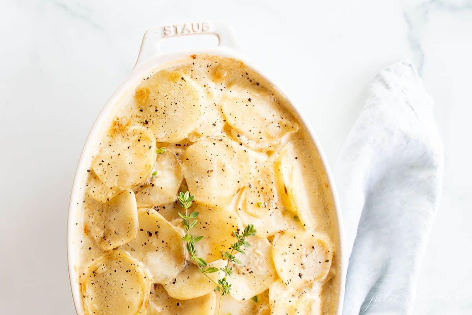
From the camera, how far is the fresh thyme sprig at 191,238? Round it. 54 centimetres.
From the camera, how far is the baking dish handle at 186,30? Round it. 58 centimetres.
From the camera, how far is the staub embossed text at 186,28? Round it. 58 centimetres.
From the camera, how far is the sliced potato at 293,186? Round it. 58 centimetres.
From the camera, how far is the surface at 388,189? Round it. 70 centimetres.
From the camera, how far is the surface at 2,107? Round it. 68 centimetres.
